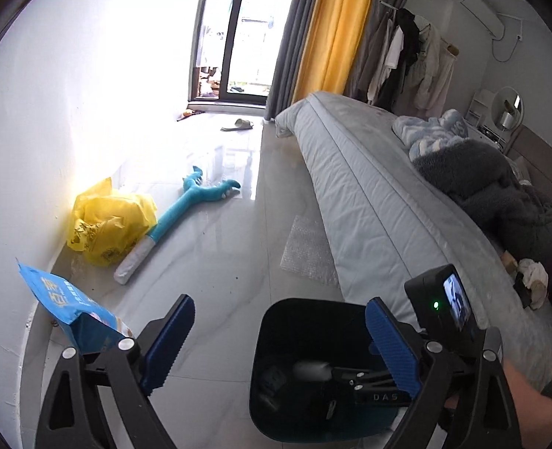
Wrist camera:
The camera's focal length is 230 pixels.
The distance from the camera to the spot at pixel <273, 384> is forty-four centimetres.
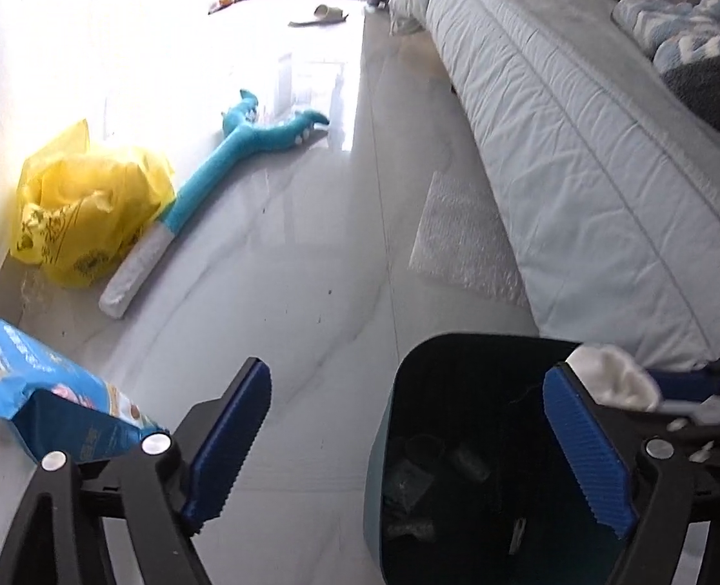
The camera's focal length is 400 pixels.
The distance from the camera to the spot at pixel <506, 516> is forty-three centimetres.
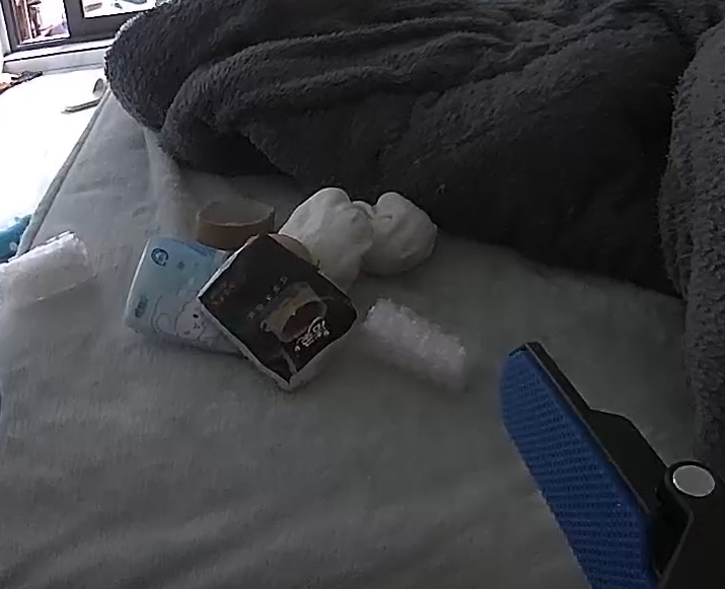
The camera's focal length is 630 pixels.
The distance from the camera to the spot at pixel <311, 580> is twenty-four centimetres.
